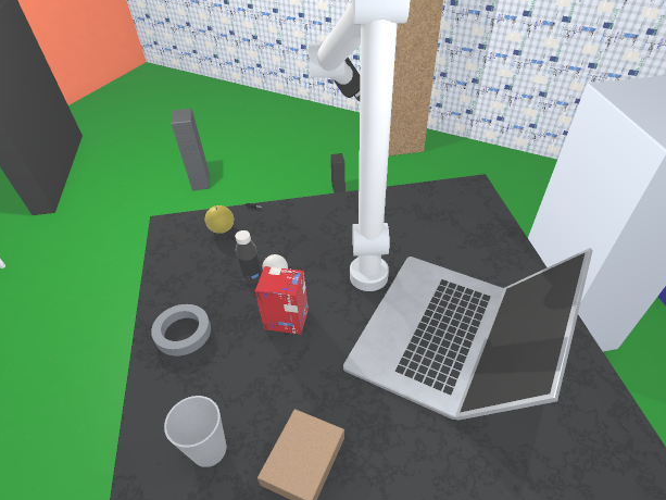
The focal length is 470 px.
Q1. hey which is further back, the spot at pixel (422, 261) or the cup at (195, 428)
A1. For the spot at pixel (422, 261) versus the cup at (195, 428), the deeper object is the spot at pixel (422, 261).

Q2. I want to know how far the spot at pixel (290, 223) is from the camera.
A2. The spot at pixel (290, 223) has a depth from the camera of 1199 mm.

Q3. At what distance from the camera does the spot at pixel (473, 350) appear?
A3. The distance from the camera to the spot at pixel (473, 350) is 895 mm.

